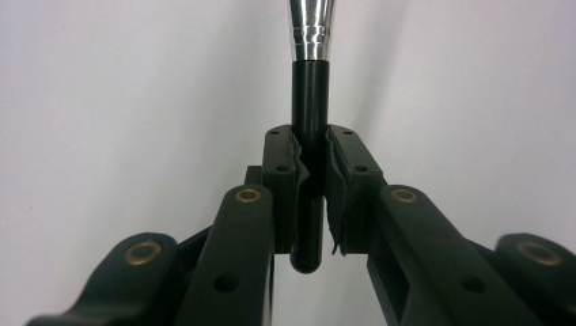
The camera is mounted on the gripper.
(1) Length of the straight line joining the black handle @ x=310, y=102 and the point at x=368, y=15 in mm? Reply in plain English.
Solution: Best guess: 121 mm.
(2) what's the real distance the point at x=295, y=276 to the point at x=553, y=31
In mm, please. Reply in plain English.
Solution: About 211 mm.
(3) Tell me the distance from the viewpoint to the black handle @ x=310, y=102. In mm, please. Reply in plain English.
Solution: That's 90 mm.
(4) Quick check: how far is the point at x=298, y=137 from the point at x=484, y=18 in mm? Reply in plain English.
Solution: About 163 mm apart.
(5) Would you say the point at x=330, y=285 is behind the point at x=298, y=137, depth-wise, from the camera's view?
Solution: yep
